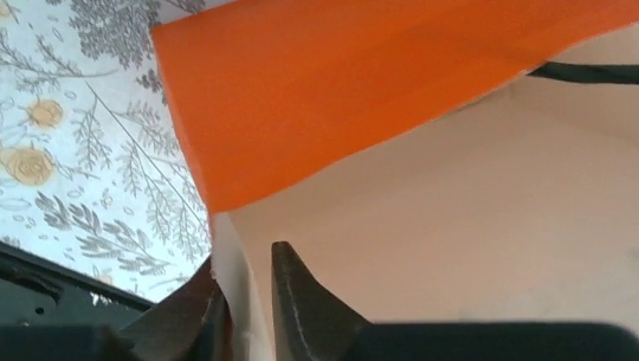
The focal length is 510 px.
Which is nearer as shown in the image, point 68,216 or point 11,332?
point 11,332

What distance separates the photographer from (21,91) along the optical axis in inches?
12.17

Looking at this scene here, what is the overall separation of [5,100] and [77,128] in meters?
0.05

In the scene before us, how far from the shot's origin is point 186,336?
0.247 ft

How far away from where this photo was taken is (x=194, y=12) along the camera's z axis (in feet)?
1.07

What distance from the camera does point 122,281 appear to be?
37.9 centimetres

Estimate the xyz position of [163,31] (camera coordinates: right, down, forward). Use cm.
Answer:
(-9.5, -9.1, 30.1)

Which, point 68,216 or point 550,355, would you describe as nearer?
point 550,355

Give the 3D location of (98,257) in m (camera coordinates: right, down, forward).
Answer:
(-0.166, 0.058, 0.366)

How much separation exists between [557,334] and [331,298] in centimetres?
6.5

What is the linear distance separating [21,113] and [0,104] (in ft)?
0.04

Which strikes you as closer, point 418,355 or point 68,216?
point 418,355

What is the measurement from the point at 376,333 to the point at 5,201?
1.208ft

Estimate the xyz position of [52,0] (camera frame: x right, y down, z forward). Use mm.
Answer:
(-165, -111, 297)

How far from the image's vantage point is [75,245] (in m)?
0.36

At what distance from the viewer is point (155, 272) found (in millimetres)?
385

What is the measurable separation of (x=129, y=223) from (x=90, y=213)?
2.9cm

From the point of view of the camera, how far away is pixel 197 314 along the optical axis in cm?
8.7

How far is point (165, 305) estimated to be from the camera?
9.2 cm

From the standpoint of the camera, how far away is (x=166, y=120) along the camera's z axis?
1.135ft

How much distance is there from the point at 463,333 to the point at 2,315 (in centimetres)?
41.1
